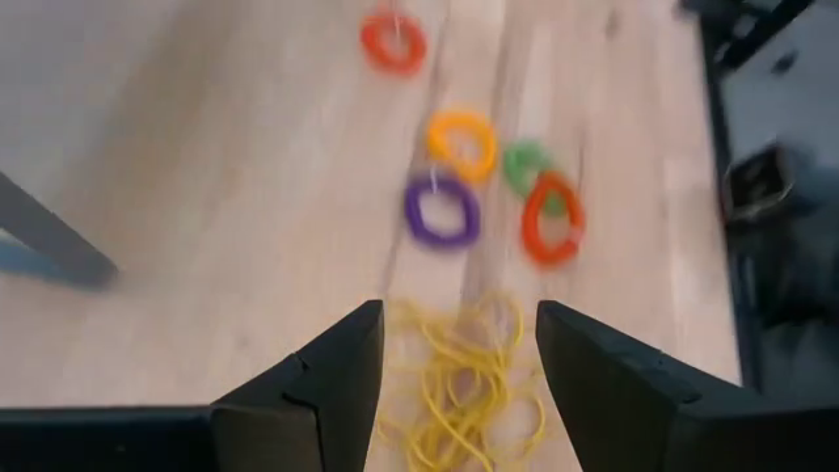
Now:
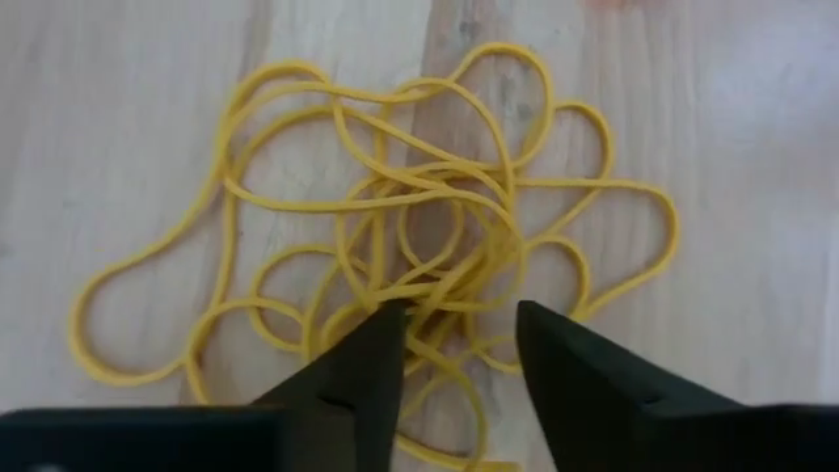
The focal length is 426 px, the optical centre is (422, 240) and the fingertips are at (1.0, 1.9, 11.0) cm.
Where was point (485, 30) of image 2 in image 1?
[490, 285]
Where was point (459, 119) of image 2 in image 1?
[478, 330]
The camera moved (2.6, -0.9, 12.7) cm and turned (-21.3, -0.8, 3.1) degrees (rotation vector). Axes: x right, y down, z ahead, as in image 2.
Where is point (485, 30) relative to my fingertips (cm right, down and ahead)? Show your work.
Match in image 1: (490, 285)
Lens distortion: small
With the camera's turn undone = (490, 285) rotated by (21.3, 0.8, -3.1) degrees = (496, 120)
Parallax in y = 120 − 30 = 90 px
Pixels from centre = 120 − 240 = -120 px
Depth = (focal length × move down − pixels from centre × move ahead) ÷ parallax = (426 × (-0.9) − (-120) × 12.7) ÷ 90 = (-383.4 − (-1524)) ÷ 90 = 1140.6 ÷ 90 = 12.7 cm
Right of the camera = (x − centre x) × depth ÷ focal length = (485 − 422) × 12.7 ÷ 426 = 1.9 cm
Down from the camera = (y − centre y) × depth ÷ focal length = (30 − 240) × 12.7 ÷ 426 = -6.3 cm
Offset = (right, down, depth) − fingertips = (1.9, -6.3, 12.7) − (1.0, 1.9, 11.0) = (0.9, -8.2, 1.7) cm
Between the fingers? no
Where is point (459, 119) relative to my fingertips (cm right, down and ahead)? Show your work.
Match in image 1: (478, 330)
Lens distortion: small
With the camera's turn undone = (478, 330) rotated by (21.3, 0.8, -3.1) degrees = (484, 166)
Parallax in y = 166 − 119 = 47 px
Pixels from centre = 166 − 240 = -74 px
Depth = (focal length × move down − pixels from centre × move ahead) ÷ parallax = (426 × (-0.9) − (-74) × 12.7) ÷ 47 = (-383.4 − (-939.8)) ÷ 47 = 556.4 ÷ 47 = 11.8 cm
Right of the camera = (x − centre x) × depth ÷ focal length = (459 − 422) × 11.8 ÷ 426 = 1.0 cm
Down from the camera = (y − centre y) × depth ÷ focal length = (119 − 240) × 11.8 ÷ 426 = -3.4 cm
Offset = (right, down, depth) − fingertips = (1.0, -3.4, 11.8) − (1.0, 1.9, 11.0) = (0.0, -5.3, 0.8) cm
Between the fingers? no
